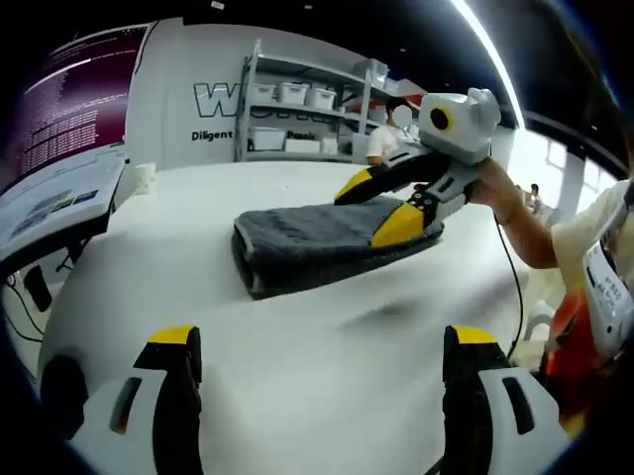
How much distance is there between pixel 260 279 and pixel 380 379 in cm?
13.7

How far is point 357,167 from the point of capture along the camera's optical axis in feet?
4.021

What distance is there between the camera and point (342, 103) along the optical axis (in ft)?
9.284

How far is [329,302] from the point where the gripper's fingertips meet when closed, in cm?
7.6

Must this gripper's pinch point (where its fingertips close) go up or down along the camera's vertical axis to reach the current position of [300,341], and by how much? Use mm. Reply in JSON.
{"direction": "down", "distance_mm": 33}

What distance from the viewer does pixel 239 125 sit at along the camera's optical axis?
87.98 inches

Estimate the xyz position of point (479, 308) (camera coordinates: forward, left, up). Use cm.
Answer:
(19.3, -19.6, -8.7)

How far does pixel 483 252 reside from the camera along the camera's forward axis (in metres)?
0.337

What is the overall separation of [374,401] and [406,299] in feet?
0.409

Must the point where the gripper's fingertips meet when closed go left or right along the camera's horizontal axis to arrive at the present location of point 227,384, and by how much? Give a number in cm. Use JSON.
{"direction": "left", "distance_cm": 6.1}

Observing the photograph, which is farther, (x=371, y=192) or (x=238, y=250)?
(x=238, y=250)

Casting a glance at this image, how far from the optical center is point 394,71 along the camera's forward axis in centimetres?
306.5

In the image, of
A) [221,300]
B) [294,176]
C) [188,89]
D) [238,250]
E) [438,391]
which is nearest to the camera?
[438,391]

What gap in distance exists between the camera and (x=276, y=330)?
0.526ft

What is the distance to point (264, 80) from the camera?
207.2cm

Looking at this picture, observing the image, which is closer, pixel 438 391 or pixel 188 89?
pixel 438 391

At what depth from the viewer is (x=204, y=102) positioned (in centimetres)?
186.6

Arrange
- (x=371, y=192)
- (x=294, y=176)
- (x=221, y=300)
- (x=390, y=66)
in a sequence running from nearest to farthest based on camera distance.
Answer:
(x=221, y=300)
(x=371, y=192)
(x=294, y=176)
(x=390, y=66)

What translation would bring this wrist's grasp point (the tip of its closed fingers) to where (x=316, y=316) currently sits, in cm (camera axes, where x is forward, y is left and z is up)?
(5.5, 0.1, -2.0)

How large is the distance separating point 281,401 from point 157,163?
107.89 inches

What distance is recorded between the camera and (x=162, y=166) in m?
1.878

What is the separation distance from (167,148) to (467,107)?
2756mm

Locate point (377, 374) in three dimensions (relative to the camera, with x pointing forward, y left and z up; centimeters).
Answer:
(12.8, -4.2, -10.2)

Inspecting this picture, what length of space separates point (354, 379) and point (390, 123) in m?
1.881

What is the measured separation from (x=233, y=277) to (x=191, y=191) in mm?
418

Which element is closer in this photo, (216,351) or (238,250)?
(216,351)

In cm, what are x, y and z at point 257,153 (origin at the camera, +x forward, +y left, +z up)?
(209.5, 69.9, 91.9)
